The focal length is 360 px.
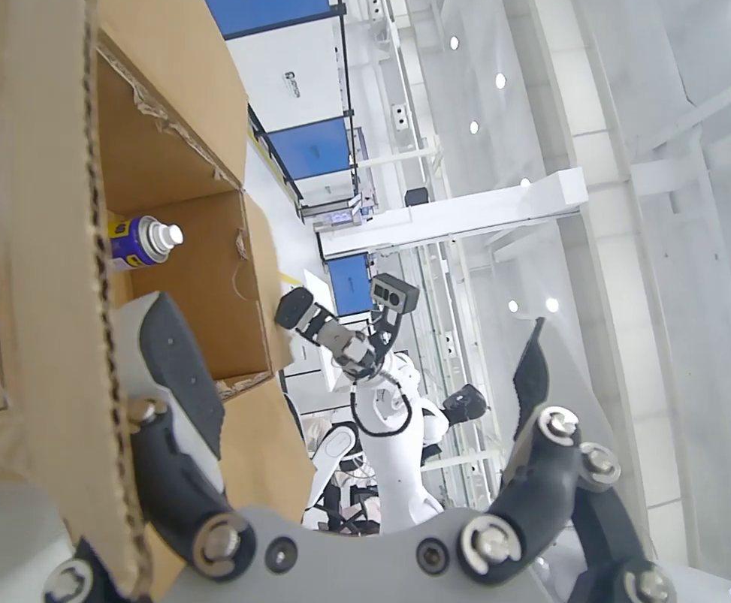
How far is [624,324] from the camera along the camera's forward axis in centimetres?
467.4

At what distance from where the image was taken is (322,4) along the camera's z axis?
98.29 inches

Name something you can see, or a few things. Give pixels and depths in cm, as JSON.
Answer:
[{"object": "purple spray can", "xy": [146, 239], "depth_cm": 32.5}]

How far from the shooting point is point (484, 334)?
267.70 inches

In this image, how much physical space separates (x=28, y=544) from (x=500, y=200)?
19.347ft

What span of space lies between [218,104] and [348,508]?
9.191ft

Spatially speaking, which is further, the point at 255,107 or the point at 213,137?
the point at 255,107

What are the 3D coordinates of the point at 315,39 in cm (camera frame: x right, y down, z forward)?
(-40.0, -210.7, 281.0)

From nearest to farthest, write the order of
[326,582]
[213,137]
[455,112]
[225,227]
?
[326,582], [213,137], [225,227], [455,112]

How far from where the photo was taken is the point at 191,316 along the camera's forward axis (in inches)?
17.05

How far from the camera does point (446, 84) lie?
623.9 cm

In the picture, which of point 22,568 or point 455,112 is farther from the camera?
point 455,112

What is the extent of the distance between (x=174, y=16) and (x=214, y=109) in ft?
0.284

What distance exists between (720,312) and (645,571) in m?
5.507

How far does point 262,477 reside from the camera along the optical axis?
0.272 m

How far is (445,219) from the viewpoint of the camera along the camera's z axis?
18.877 ft

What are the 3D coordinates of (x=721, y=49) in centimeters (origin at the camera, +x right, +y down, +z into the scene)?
(346.6, -245.2, 314.8)

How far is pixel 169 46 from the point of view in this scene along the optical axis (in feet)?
0.835
